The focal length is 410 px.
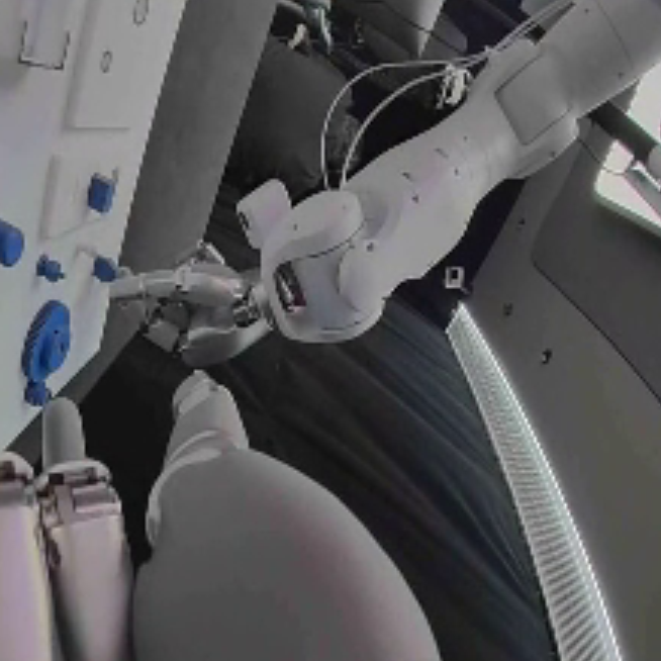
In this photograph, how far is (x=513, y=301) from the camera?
10.352ft

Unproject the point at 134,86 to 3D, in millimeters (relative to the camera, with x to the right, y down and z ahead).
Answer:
(-139, -163, 286)

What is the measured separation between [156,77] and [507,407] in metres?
2.732

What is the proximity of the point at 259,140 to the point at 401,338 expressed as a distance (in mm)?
1532

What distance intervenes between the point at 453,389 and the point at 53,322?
106.01 inches

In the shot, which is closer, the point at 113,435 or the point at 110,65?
the point at 110,65

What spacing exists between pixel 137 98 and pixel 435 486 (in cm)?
158.5

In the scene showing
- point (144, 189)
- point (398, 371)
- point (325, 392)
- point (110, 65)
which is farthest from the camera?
point (398, 371)

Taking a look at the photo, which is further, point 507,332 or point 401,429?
point 507,332

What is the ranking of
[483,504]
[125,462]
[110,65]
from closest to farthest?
[110,65] < [125,462] < [483,504]

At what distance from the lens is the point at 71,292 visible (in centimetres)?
30.3

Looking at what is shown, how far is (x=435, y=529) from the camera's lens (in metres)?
1.409

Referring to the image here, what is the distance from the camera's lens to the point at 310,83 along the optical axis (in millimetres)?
1451

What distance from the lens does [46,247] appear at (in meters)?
0.238

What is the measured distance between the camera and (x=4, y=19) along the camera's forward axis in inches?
4.86

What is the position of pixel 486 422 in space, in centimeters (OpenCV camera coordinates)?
(106.6, 44.3, 273.6)

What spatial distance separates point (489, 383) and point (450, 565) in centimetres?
180.9

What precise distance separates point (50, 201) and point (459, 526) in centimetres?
163.9

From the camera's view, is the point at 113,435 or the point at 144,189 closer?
the point at 144,189

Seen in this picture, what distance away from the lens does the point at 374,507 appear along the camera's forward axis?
123.8 cm

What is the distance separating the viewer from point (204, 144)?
2.010 ft

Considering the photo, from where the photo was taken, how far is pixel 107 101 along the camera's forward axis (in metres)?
0.250

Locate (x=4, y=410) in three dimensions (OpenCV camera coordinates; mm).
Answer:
(-243, 41, 238)
